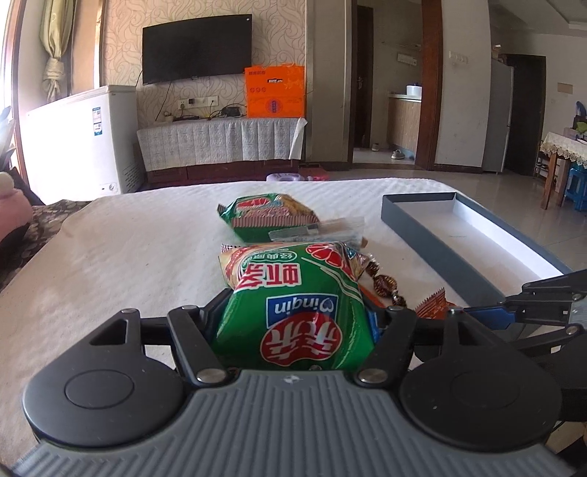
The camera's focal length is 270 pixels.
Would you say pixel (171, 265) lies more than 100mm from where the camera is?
Yes

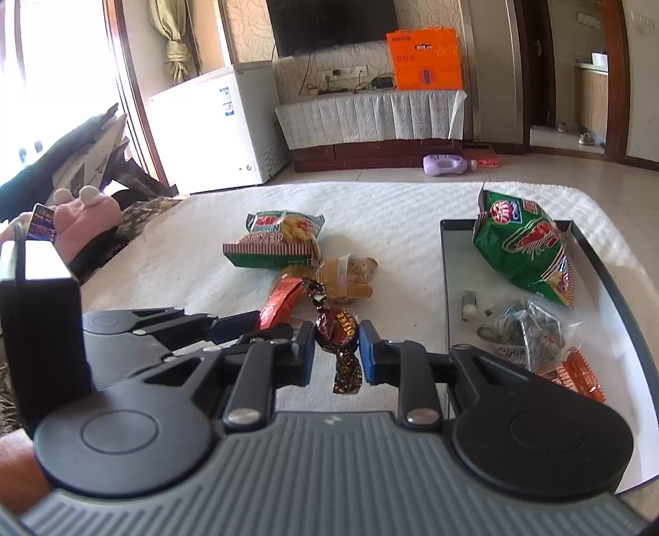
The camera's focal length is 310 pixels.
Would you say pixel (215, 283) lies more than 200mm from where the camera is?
Yes

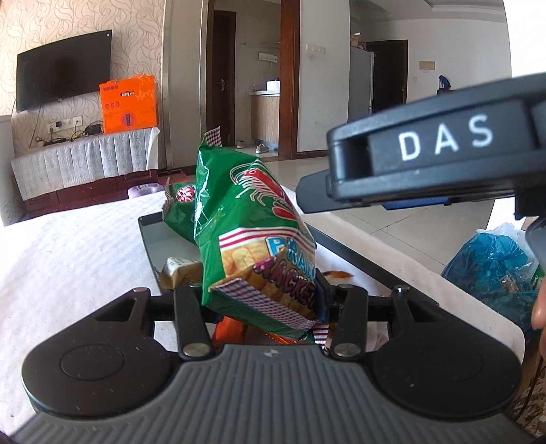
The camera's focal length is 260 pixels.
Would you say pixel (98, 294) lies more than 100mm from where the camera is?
Yes

